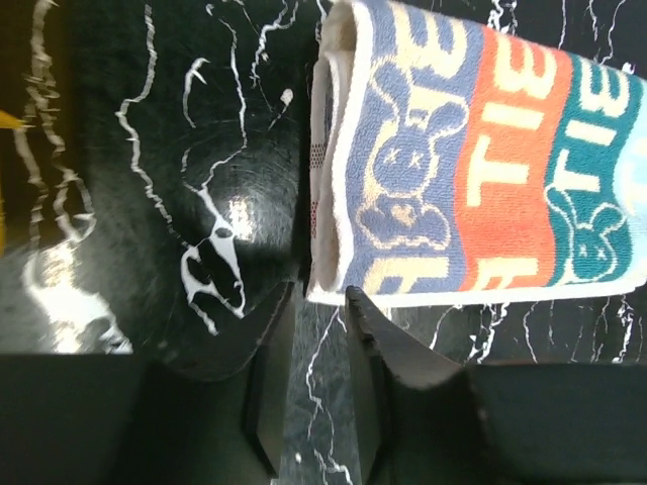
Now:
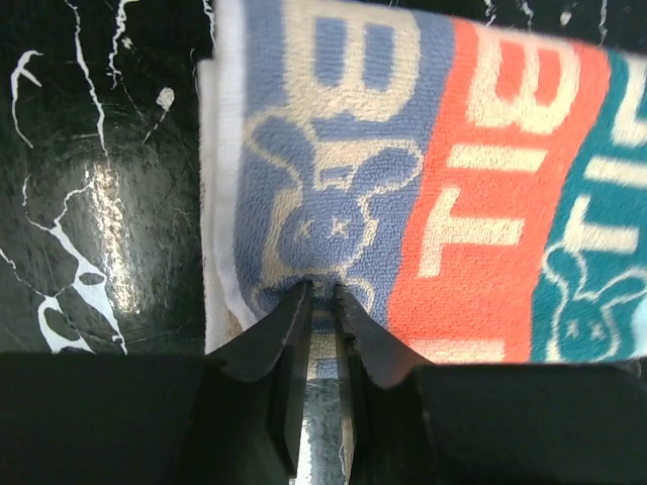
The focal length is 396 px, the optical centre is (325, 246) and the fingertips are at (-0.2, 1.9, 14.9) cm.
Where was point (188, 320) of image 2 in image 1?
[292, 269]
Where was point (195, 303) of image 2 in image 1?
[298, 255]
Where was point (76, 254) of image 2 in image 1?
[215, 212]
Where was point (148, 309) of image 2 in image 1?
[263, 260]
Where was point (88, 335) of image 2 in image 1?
[217, 281]
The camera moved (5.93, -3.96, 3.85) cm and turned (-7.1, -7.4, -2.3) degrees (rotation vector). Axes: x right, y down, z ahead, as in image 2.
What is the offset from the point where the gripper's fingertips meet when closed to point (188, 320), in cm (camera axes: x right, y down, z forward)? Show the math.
Match in image 1: (292, 269)
Lens distortion: small
Without the rotation = (292, 269) rotated by (7.1, 7.4, 2.3) degrees = (343, 220)
Disparity in x = 343 - 188 = 155 px
Pixels from centre = 343 - 325 = 18 px
Depth = (focal length * move right - pixels from centre * move ahead) / disparity = (396 * 5.93 - 18 * 3.85) / 155 = (2348.28 - 69.3) / 155 = 2278.98 / 155 = 14.7 cm
Right of the camera = (x - centre x) * depth / focal length = (188 - 325) * 14.7 / 396 = -5.1 cm
Down from the camera = (y - centre y) * depth / focal length = (320 - 246) * 14.7 / 396 = 2.7 cm
From the fingertips = (right, down, depth) - fingertips = (-5.1, 2.7, 14.7) - (-0.2, 1.9, 14.9) = (-4.9, 0.8, -0.2) cm
Would closing now pinch that exact spot? maybe
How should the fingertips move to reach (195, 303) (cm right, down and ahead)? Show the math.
Match in image 1: (298, 255)
Lens distortion: small
Without the rotation = (298, 255) rotated by (7.1, 7.4, 2.3) degrees = (350, 206)
Disparity in x = 350 - 195 = 155 px
Pixels from centre = 350 - 325 = 25 px
Depth = (focal length * move right - pixels from centre * move ahead) / disparity = (396 * 5.93 - 25 * 3.85) / 155 = (2348.28 - 96.25) / 155 = 2252.03 / 155 = 14.5 cm
Right of the camera = (x - centre x) * depth / focal length = (195 - 325) * 14.5 / 396 = -4.8 cm
Down from the camera = (y - centre y) * depth / focal length = (303 - 246) * 14.5 / 396 = 2.1 cm
From the fingertips = (right, down, depth) - fingertips = (-4.8, 2.1, 14.5) - (-0.2, 1.9, 14.9) = (-4.6, 0.2, -0.4) cm
Would closing now pinch that exact spot? maybe
